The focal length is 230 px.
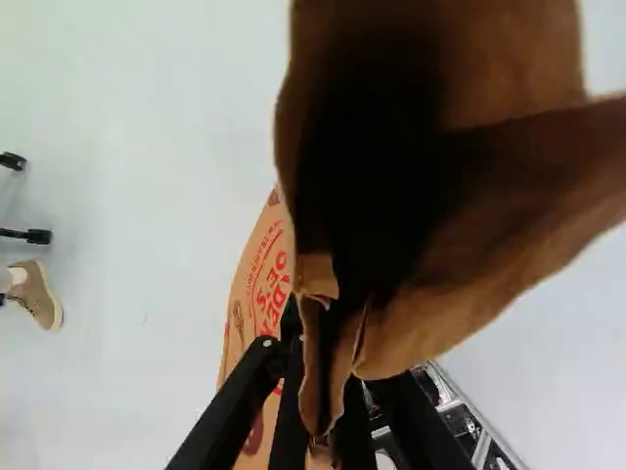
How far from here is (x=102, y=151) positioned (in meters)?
0.89

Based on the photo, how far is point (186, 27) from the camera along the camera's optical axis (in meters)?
0.88

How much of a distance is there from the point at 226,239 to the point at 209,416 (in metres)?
0.82

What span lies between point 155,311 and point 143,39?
3.454 ft

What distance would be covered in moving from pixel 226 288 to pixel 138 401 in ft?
1.81

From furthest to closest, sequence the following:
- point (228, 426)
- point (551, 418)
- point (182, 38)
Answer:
point (182, 38) → point (551, 418) → point (228, 426)

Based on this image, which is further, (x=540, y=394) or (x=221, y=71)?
(x=221, y=71)

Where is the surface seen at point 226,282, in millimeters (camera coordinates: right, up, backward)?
(-346, -140, -840)

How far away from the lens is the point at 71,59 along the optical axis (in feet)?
3.01

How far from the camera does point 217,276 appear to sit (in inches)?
33.18

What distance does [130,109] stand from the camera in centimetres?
88.7

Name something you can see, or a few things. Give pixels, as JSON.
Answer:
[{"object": "bag", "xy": [266, 284]}]

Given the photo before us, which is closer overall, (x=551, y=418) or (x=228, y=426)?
(x=228, y=426)

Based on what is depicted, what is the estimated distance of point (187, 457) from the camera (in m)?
0.08

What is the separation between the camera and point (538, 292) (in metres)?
0.75

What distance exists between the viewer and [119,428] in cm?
85.8

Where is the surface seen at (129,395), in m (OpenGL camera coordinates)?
(-0.725, -0.569, -0.858)

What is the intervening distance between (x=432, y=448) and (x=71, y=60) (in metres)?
1.59
